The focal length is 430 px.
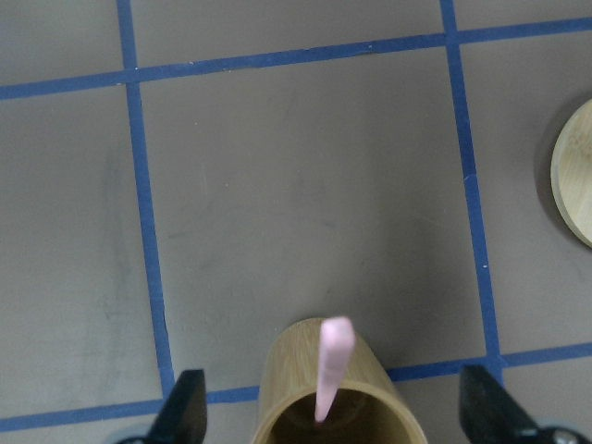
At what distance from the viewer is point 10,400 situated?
307mm

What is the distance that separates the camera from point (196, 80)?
31.1cm

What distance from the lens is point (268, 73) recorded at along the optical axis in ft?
1.023

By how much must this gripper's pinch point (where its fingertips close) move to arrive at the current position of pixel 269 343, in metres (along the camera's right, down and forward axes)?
(-0.032, 0.030, 0.149)

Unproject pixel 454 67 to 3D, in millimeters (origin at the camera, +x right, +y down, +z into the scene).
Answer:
(114, -112, 313)

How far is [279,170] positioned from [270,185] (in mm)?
13

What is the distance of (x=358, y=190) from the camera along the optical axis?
0.311 m

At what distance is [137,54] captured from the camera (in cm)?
31.1

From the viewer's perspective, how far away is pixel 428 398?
0.310 metres

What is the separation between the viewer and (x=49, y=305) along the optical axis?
30.8cm

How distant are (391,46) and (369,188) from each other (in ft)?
0.342

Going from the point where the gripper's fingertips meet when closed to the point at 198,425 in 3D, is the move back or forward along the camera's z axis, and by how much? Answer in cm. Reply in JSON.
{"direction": "back", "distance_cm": 2.5}

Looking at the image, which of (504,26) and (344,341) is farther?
(504,26)

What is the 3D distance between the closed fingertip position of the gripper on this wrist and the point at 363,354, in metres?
0.095

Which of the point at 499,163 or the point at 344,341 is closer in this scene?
the point at 344,341

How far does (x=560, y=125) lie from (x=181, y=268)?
0.965ft

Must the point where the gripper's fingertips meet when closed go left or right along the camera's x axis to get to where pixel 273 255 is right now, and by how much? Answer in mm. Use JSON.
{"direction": "left", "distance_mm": 30}

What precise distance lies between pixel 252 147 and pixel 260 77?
0.051 meters

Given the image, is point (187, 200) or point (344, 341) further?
point (187, 200)

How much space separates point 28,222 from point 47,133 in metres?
0.065

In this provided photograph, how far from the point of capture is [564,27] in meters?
0.314

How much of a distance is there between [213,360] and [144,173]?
0.469 feet

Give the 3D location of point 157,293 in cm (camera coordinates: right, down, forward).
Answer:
(-10.1, 5.1, 30.9)

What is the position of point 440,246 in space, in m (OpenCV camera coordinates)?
(0.103, 0.018, 0.312)

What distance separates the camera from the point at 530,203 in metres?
0.313
